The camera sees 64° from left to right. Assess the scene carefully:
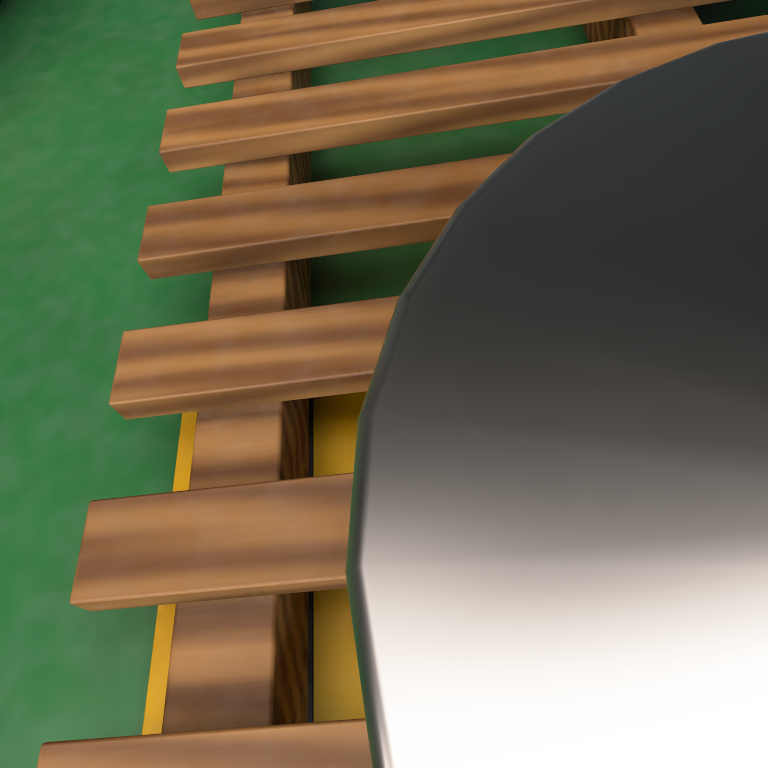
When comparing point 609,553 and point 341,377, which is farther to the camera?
point 341,377

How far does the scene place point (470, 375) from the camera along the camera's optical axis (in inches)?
6.64

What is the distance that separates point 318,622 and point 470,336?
20.41 inches

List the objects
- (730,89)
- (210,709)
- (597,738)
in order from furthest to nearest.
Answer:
(210,709) → (730,89) → (597,738)

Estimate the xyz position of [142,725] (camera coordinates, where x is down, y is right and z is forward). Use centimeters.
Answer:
(33.5, -23.7, 59.7)

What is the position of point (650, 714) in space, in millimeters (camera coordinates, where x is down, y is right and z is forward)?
(67, 54, 123)

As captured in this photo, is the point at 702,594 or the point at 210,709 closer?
the point at 702,594

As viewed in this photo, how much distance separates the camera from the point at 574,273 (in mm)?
182

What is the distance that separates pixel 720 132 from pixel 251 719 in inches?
19.06

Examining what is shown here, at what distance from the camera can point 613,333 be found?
0.557 ft

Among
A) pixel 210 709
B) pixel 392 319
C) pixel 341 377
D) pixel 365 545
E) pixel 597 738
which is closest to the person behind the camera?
pixel 597 738

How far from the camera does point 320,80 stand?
1.103 m

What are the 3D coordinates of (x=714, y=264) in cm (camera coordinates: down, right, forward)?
(-3.5, 9.6, 17.7)

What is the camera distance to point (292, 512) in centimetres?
51.4

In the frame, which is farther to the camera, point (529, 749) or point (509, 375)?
point (509, 375)

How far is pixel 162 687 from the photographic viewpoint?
1.983ft

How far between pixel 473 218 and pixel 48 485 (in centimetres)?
72.7

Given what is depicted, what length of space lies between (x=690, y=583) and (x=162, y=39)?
1.437 m

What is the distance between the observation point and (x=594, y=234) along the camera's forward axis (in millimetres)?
189

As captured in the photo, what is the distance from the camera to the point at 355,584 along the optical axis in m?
0.145

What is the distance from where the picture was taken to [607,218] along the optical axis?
191 millimetres

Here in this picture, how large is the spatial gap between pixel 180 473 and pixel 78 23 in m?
1.154

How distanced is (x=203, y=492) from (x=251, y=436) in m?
0.082
